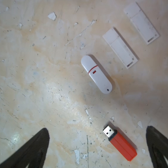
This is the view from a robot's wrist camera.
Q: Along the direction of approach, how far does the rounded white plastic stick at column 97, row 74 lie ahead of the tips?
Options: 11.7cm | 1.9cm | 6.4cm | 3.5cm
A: 6.4cm
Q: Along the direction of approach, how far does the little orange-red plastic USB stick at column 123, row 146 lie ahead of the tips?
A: 2.0cm
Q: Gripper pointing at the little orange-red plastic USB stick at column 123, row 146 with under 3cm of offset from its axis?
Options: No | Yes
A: No
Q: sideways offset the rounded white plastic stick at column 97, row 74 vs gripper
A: 0.1cm to the left
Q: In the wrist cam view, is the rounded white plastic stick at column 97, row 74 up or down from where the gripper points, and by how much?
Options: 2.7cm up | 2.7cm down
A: 2.7cm up
